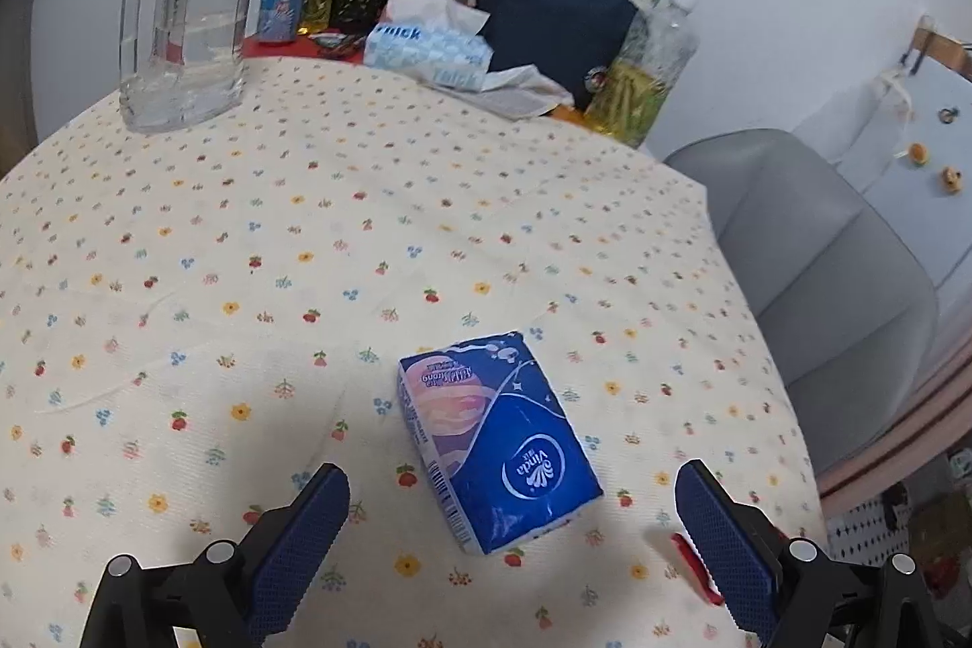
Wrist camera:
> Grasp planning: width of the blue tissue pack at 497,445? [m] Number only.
0.053
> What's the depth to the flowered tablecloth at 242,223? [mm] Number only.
175
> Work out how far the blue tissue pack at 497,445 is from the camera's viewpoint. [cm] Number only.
13.2
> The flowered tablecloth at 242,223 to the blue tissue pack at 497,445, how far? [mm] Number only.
172
